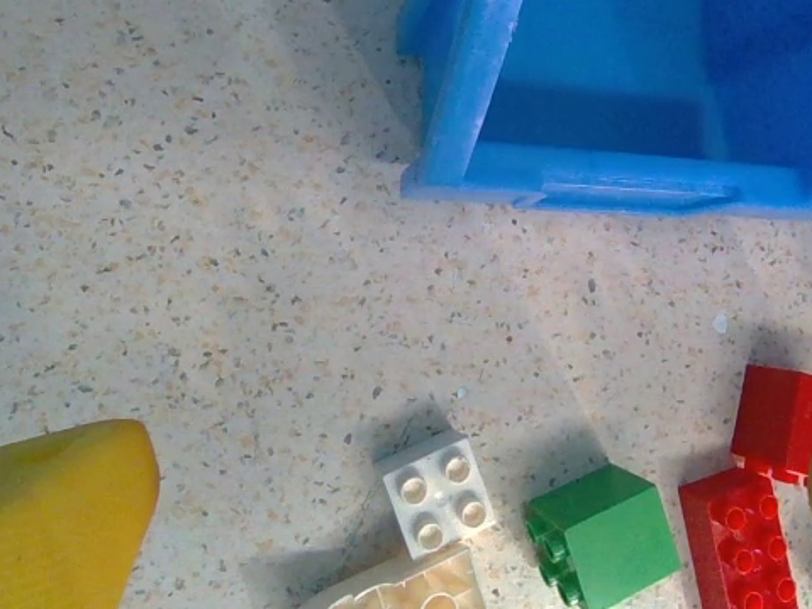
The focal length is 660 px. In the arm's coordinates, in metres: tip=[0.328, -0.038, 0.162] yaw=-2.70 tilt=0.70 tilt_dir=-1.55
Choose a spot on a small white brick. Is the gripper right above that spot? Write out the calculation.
Small white brick: at (434, 489)
Going straight down, the gripper lands at: (344, 374)
Gap right in the picture ≈ 0.029 m
Gap up in the picture ≈ -0.036 m
Picture right, in the arm's axes = (cos(yaw), sin(yaw)) = (cos(-2.70), sin(-2.70)) = (-0.904, -0.427)
Picture up, in the arm's axes = (-sin(yaw), cos(yaw)) = (0.427, -0.904)
Move = gap right × picture right + gap up × picture up = 0.029 × (-0.904, -0.427) + (-0.036) × (0.427, -0.904) = (-0.042, 0.020) m
Goal = tip + move = (0.328, -0.038) + (-0.042, 0.020) = (0.286, -0.018) m
Length of the move = √((-0.042)² + 0.020²) = 0.047 m
Lined up (within 0.02 m)? 0.047 ≥ 0.02, so no
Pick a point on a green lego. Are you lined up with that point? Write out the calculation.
Green lego: at (600, 531)
Going straight down, the gripper lands at: (344, 374)
Gap right in the picture ≈ 0.084 m
Gap up in the picture ≈ -0.051 m
Picture right, in the arm's axes = (cos(yaw), sin(yaw)) = (cos(-2.70), sin(-2.70)) = (-0.904, -0.427)
Picture up, in the arm's axes = (-sin(yaw), cos(yaw)) = (0.427, -0.904)
Move = gap right × picture right + gap up × picture up = 0.084 × (-0.904, -0.427) + (-0.051) × (0.427, -0.904) = (-0.098, 0.010) m
Goal = tip + move = (0.328, -0.038) + (-0.098, 0.010) = (0.230, -0.028) m
Length of the move = √((-0.098)² + 0.010²) = 0.099 m
Lined up (within 0.02 m)? 0.099 ≥ 0.02, so no
